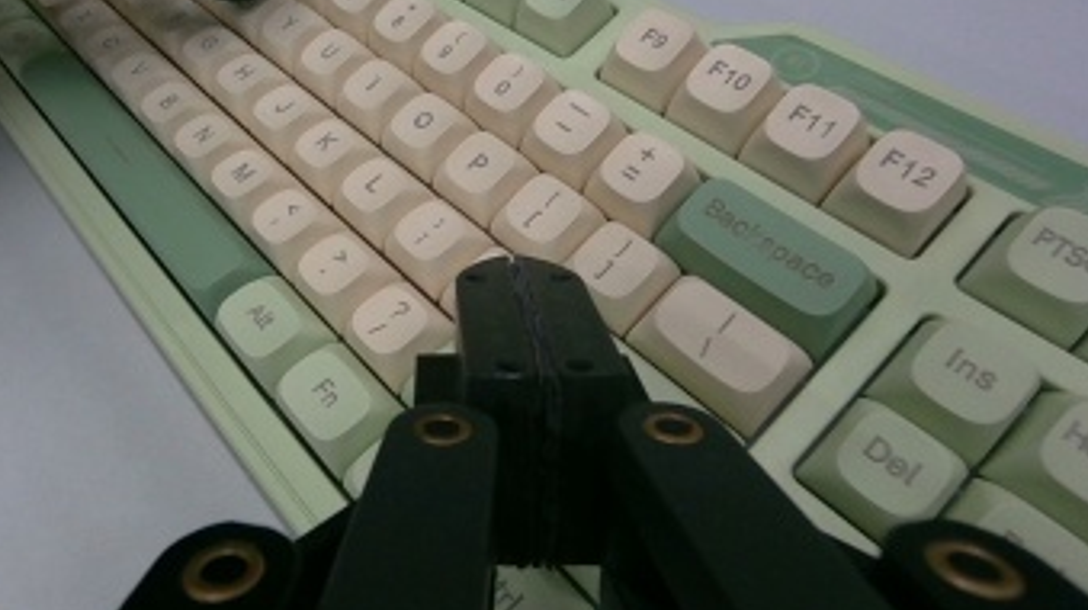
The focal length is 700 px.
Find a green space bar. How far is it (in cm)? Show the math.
Pixel: (203, 252)
Edges: (111, 197), (164, 154)
Size in pixels = sqrt((164 - 111)^2 + (197 - 154)^2) = 68 px
Actual size ≈ 1.6 cm
Depth = focal length * actual size / size in pixels = 700 * 1.6 / 68 = 16.5 cm
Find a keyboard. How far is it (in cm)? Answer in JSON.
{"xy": [845, 248], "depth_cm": 12.8}
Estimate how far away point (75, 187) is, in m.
0.18
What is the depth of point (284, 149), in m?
0.17
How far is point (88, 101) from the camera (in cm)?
19.2
